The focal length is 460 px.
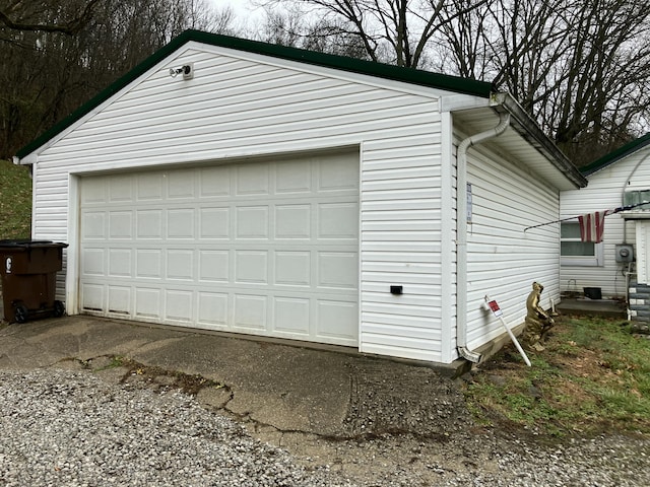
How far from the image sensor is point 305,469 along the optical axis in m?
2.92

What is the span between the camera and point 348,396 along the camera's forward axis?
3881mm

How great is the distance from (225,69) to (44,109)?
1658cm

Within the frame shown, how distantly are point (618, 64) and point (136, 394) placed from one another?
642 inches

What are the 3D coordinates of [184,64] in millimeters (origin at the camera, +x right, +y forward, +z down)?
(-1863, 6090, -2374)

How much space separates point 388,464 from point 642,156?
9.51 meters

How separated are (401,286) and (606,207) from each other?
7.51 m

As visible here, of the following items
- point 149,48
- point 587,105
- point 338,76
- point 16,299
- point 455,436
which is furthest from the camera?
point 149,48

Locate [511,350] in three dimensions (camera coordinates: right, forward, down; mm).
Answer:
(2280, 5625, 1311)

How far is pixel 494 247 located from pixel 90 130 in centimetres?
600

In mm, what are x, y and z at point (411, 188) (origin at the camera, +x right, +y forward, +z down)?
(854, 4523, -545)

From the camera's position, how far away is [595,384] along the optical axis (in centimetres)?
457

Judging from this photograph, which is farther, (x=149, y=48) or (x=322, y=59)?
(x=149, y=48)

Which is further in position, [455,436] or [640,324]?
[640,324]

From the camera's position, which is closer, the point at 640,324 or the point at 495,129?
the point at 495,129

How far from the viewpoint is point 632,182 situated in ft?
31.4

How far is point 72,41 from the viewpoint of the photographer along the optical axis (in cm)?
1833

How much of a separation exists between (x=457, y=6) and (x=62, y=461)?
17.8 metres

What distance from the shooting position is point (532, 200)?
760cm

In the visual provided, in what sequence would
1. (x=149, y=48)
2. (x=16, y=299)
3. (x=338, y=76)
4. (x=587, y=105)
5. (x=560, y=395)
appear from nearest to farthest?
(x=560, y=395) < (x=338, y=76) < (x=16, y=299) < (x=587, y=105) < (x=149, y=48)

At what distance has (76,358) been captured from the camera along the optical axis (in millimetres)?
5051

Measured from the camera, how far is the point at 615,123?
15.3 m

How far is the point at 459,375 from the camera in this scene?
171 inches
